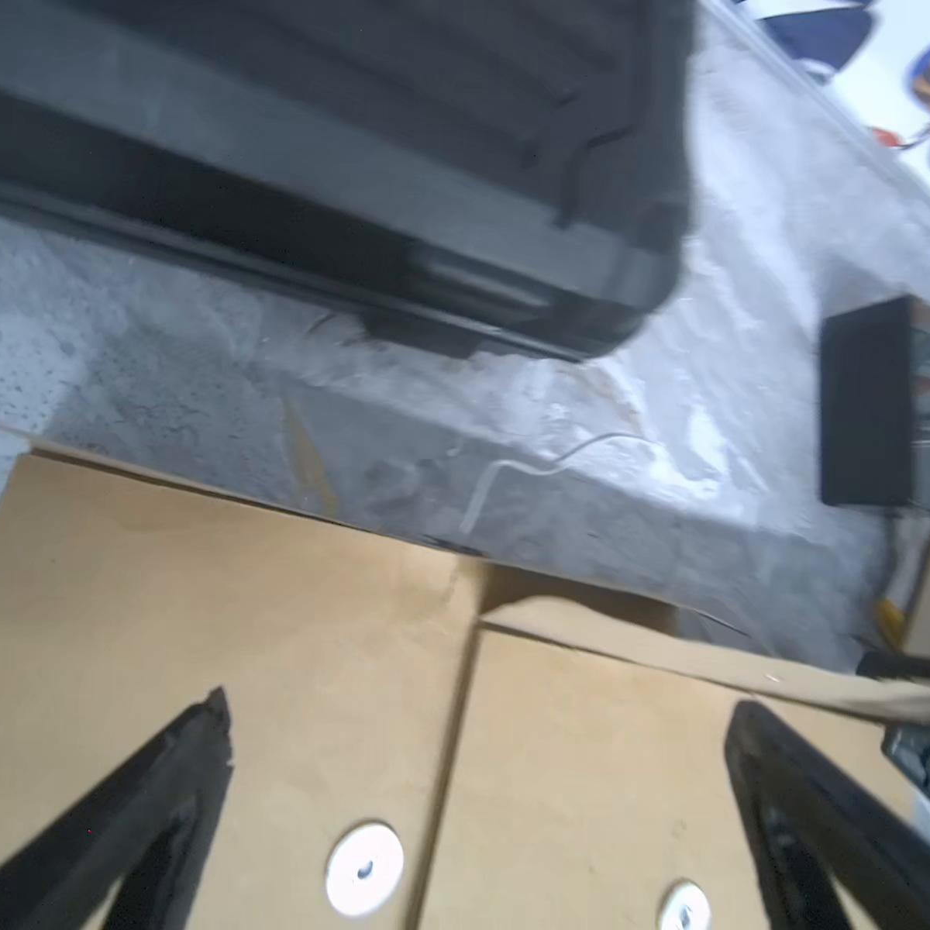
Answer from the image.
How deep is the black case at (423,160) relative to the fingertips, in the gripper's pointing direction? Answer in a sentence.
Depth-wise, along the approach, the black case at (423,160) lies in front of the fingers by 6.1cm.
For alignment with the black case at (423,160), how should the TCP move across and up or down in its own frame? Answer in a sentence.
The sideways and vertical offset from the gripper's axis to the black case at (423,160) is 1.1cm to the left and 8.8cm up.
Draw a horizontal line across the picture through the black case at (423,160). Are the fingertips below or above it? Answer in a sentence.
In the picture, the fingertips are below the black case at (423,160).
